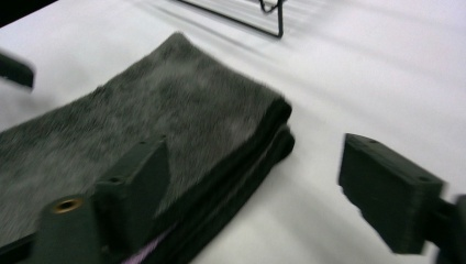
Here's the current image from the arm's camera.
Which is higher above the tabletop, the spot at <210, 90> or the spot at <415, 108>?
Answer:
spot at <210, 90>
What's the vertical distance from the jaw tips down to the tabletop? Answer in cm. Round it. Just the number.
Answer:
5
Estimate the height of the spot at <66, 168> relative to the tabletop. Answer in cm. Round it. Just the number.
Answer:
2
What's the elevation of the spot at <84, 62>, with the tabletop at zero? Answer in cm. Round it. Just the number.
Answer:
0
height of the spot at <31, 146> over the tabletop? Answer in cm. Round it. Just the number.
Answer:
2
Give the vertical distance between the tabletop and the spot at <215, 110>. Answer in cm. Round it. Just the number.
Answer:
2
